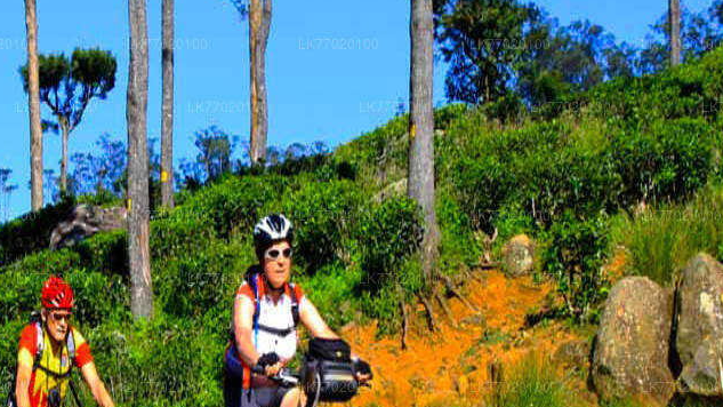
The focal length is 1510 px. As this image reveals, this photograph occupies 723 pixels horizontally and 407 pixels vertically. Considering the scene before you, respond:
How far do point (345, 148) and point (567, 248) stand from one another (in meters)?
16.7

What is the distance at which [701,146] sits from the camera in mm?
19633

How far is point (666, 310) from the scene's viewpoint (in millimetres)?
15614

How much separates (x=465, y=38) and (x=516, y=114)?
67.5 ft

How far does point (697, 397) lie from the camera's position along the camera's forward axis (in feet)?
48.1

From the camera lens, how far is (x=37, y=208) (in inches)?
1456

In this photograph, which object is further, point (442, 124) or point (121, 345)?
point (442, 124)

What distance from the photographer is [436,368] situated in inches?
688

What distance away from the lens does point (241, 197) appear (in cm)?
2564

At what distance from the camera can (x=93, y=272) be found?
24.1 m

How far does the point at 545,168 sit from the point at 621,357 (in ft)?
17.3

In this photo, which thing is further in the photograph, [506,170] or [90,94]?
[90,94]

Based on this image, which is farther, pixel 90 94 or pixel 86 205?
pixel 90 94

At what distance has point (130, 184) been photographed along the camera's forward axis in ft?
71.8

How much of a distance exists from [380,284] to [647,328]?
180 inches

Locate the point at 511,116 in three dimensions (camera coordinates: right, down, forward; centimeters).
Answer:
(309, -180, 3135)

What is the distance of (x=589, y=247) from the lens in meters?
17.2

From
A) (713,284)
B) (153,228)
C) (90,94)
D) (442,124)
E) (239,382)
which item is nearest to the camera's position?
(239,382)

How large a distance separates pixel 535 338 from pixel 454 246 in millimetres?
2600

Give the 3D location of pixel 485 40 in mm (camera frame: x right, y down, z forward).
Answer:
(4176, -5455, 50984)

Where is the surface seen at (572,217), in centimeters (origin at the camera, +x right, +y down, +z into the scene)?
(262, 18, 1874)

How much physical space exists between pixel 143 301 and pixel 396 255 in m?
4.50

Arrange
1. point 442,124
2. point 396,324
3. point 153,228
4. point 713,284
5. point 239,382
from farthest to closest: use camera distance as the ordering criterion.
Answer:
point 442,124
point 153,228
point 396,324
point 713,284
point 239,382
